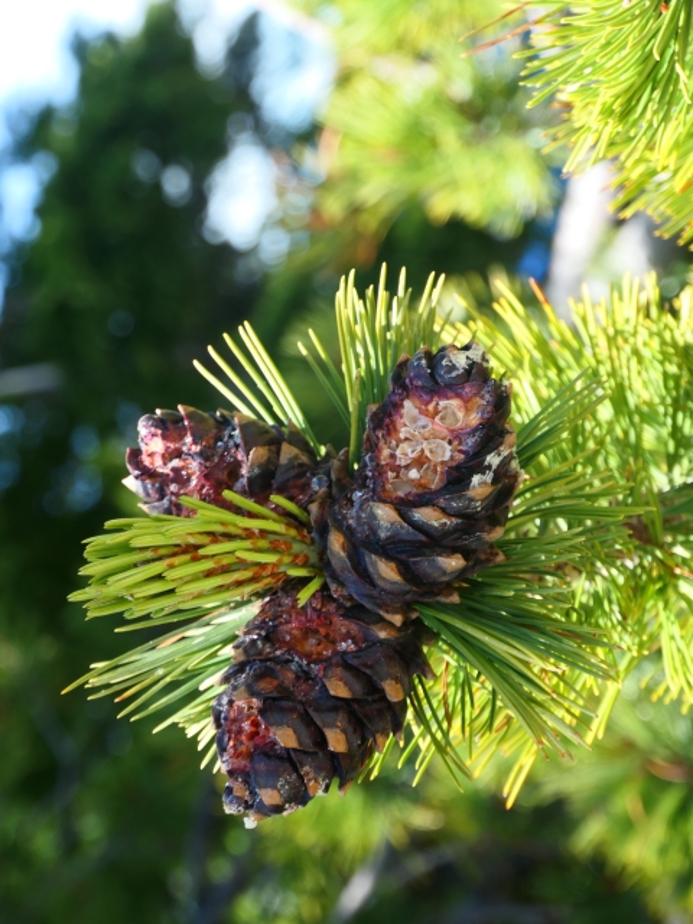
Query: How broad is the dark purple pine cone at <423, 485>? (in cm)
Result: 4.1 cm
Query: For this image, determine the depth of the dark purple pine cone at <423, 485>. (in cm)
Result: 30.4 cm
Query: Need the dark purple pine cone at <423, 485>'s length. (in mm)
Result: 66 mm
